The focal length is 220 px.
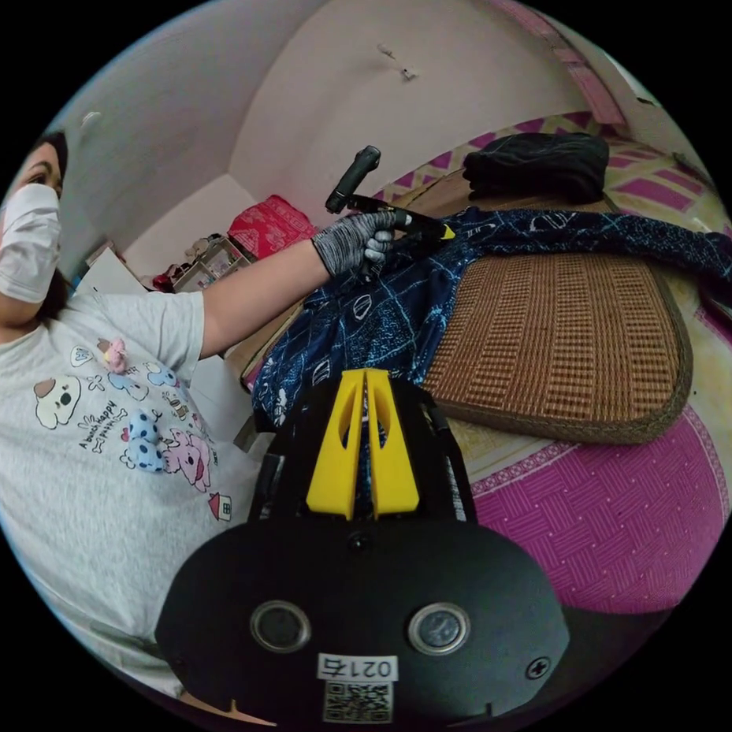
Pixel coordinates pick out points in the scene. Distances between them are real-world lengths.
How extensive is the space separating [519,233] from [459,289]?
16.4 cm

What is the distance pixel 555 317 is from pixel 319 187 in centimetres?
285.1

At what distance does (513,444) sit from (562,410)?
0.058 metres

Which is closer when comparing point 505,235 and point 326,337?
point 505,235

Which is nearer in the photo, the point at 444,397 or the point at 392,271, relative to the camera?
the point at 444,397

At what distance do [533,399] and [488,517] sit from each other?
0.120m

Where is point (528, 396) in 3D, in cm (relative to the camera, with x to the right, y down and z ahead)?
(16.4, 3.0, 18.6)

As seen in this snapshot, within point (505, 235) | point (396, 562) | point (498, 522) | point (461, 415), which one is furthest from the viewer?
point (505, 235)

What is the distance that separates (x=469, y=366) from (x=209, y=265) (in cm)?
327.8

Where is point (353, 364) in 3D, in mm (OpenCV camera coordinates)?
(-21, -3, 359)

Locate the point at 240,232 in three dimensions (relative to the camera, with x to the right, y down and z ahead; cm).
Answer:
(-157.2, -168.1, 224.0)

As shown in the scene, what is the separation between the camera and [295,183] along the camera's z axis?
212.2cm

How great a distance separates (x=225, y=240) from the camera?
91.22 inches

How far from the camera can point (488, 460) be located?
0.183 meters

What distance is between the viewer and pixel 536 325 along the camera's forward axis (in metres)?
0.225

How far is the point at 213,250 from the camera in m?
2.259

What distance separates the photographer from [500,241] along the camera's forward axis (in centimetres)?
33.5

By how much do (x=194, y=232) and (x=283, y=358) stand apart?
316.4 cm

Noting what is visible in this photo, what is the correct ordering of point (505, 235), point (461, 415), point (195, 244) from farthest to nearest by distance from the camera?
point (195, 244) → point (505, 235) → point (461, 415)

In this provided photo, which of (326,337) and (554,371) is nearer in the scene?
(554,371)

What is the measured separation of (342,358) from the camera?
0.390m

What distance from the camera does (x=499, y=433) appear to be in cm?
19.3

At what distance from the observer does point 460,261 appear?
1.228ft
